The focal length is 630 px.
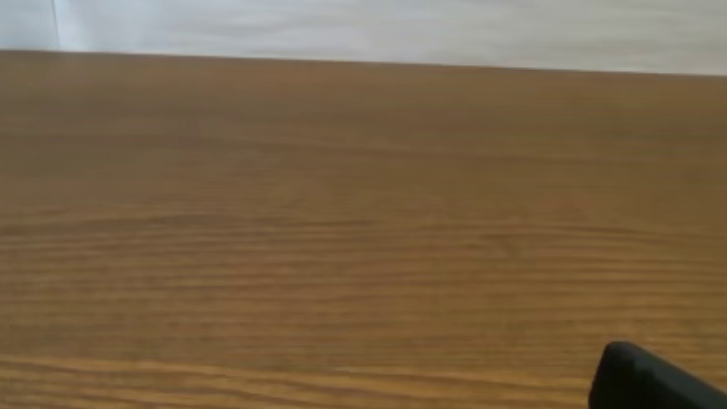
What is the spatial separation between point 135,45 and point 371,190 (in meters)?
0.316

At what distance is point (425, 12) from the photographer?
0.613 m

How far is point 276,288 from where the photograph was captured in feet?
1.179

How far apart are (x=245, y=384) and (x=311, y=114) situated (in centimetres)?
28.6

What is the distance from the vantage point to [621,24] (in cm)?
64.0

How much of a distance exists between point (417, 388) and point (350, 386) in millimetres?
33

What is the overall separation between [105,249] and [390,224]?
0.182m

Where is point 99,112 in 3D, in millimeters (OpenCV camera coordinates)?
(-223, -77, 507)

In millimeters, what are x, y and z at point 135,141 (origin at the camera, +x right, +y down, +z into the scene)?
(-178, -49, 475)

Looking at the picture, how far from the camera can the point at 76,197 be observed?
40.9cm

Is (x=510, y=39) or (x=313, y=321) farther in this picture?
(x=510, y=39)

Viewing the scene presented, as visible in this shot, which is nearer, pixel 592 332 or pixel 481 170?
pixel 592 332

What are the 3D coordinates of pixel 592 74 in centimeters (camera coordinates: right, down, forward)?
(22.7, -13.1, 66.1)

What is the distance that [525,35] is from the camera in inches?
25.07

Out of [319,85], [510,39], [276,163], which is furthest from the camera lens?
[510,39]

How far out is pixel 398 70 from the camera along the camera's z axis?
2.066 ft

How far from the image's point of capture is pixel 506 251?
0.410m

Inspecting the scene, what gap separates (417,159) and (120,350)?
269 mm

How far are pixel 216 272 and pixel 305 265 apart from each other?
0.053 m

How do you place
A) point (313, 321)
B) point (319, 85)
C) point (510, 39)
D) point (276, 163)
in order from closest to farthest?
point (313, 321) < point (276, 163) < point (319, 85) < point (510, 39)

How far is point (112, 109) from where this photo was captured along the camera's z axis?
1.690 feet

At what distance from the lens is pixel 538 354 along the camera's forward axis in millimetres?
343
